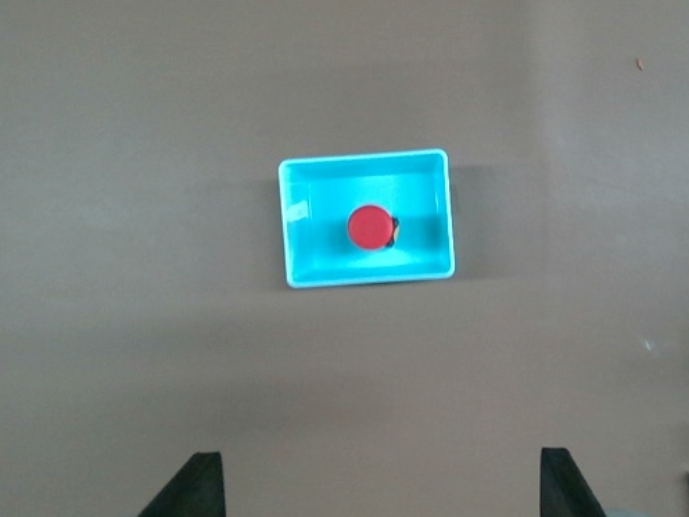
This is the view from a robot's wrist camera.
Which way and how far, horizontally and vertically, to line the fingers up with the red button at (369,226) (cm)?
Move the gripper 3.1 centimetres to the left and 6.5 centimetres up.
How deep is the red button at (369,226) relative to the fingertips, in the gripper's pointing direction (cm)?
About 28.8 centimetres.
